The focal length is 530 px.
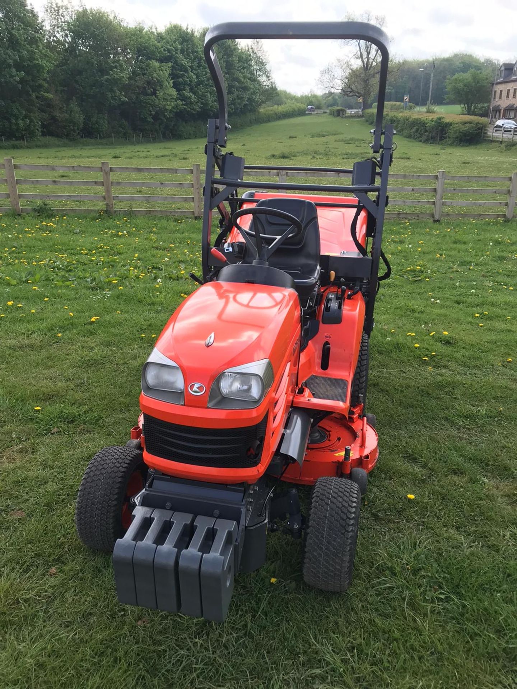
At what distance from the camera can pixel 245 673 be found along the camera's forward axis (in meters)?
2.25

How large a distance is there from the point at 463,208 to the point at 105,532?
467 inches

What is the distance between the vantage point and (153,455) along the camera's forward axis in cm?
237

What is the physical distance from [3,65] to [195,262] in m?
34.2

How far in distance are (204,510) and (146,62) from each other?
47.9 metres

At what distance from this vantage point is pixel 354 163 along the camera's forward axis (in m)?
3.74

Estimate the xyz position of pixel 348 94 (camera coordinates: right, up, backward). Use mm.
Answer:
(9787, 27103, -57156)

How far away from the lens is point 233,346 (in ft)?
7.54

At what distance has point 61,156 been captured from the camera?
25812 mm

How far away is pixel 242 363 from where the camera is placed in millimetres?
2248

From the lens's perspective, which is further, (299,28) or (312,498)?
(299,28)

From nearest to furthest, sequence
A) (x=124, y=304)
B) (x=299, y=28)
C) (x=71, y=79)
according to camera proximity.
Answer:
(x=299, y=28) → (x=124, y=304) → (x=71, y=79)

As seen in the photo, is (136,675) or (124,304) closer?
(136,675)

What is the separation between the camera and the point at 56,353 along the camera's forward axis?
5.04 meters

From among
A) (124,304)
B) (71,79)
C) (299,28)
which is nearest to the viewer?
(299,28)

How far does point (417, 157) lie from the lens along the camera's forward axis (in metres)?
25.5

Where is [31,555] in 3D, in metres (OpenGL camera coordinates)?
(-1.20, -1.12, -2.79)

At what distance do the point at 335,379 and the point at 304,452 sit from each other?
83 centimetres

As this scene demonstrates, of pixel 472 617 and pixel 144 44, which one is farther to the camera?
pixel 144 44

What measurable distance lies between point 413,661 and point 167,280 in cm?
572

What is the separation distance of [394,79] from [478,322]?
57.2 m

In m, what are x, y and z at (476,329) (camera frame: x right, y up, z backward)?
(2.40, 0.16, -5.79)

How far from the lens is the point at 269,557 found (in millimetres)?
2834
